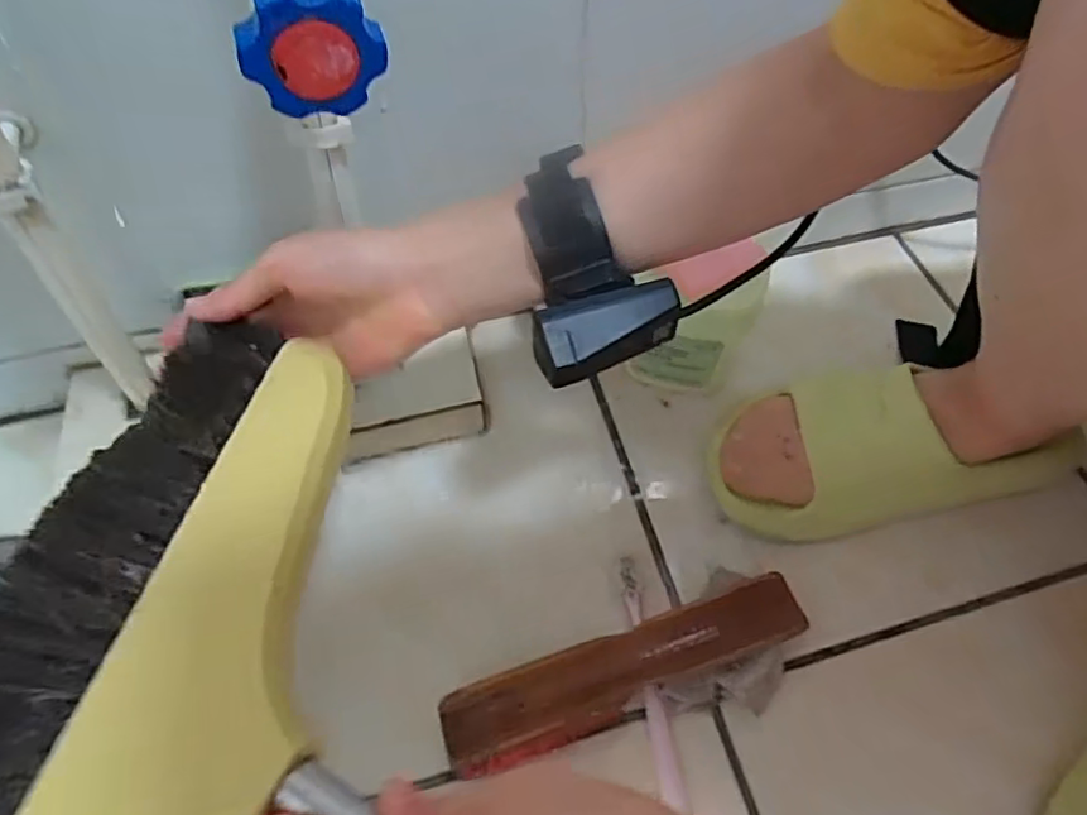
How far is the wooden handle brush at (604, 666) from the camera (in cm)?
41.1
